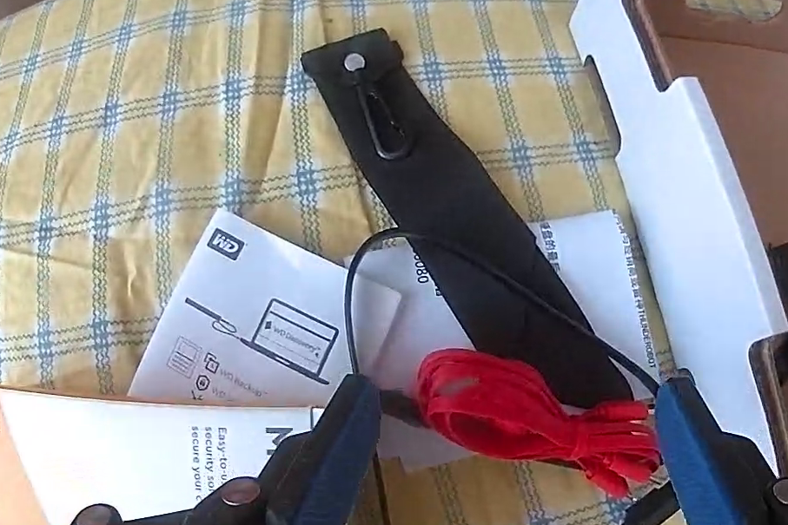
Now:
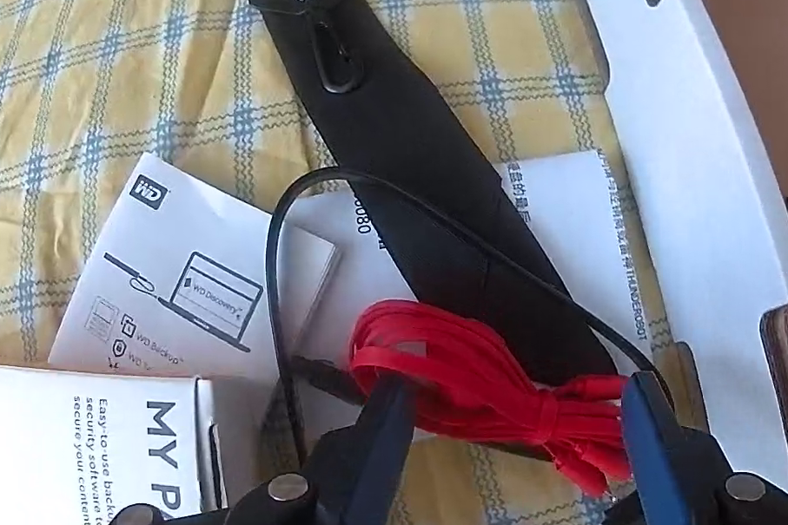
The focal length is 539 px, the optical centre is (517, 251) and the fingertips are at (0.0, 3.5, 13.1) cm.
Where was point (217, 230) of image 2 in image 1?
[294, 280]
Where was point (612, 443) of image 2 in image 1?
[636, 455]
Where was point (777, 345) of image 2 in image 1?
[762, 369]
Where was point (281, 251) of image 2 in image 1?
[355, 299]
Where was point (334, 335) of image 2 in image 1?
[400, 369]
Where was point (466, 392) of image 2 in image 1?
[513, 422]
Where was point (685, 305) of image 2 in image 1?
[686, 337]
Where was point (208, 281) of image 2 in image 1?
[287, 324]
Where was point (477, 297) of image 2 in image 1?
[519, 340]
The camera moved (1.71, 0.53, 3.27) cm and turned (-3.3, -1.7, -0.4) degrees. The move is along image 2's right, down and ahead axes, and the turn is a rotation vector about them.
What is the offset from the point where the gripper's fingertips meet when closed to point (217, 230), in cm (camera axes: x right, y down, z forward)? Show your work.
In image 1: (294, 280)
Lens distortion: too large to triangulate
Estimated depth ≈ 13.7 cm
Right of the camera ≈ -8.6 cm
Down from the camera ≈ -0.6 cm
Offset = (right, down, depth) - fingertips = (-8.6, -0.6, 13.7) - (0.0, 3.5, 13.1) = (-8.6, -4.1, 0.6) cm
Between the fingers? no
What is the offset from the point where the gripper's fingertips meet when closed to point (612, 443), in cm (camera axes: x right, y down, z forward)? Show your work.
In image 1: (636, 455)
Lens distortion: too large to triangulate
Estimated depth ≈ 13.0 cm
Right of the camera ≈ 2.4 cm
Down from the camera ≈ 4.9 cm
Offset = (right, down, depth) - fingertips = (2.4, 4.9, 13.0) - (0.0, 3.5, 13.1) = (2.4, 1.4, -0.1) cm
Between the fingers? maybe
